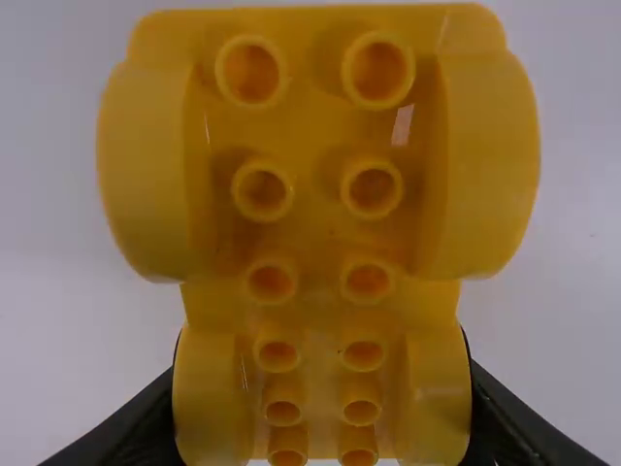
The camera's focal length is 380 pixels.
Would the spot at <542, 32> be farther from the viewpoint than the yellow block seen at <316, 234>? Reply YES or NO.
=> YES.
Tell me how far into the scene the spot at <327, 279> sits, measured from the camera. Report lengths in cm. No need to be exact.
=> Close to 7 cm.
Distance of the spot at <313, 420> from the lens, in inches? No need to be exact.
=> Its depth is about 3 in.
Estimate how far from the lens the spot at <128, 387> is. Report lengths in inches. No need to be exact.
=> It's about 6 in away.
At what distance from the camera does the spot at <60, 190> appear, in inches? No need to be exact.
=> Roughly 5 in.
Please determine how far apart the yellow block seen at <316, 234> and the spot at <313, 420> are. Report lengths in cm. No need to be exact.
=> 4 cm
